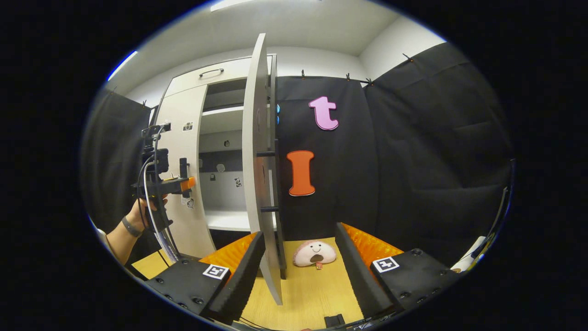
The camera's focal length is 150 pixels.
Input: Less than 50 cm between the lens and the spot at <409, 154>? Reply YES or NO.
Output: NO.
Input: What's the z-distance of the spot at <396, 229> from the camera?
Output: About 72.2 cm.
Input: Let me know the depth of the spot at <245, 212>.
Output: About 64.8 cm.
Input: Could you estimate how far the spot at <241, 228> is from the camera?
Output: About 44.6 cm.
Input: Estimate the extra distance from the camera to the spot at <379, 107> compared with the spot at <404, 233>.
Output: About 23.1 cm.
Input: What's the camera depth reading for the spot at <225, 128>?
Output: About 68.0 cm.
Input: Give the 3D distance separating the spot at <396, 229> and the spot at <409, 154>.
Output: About 55.3 cm.
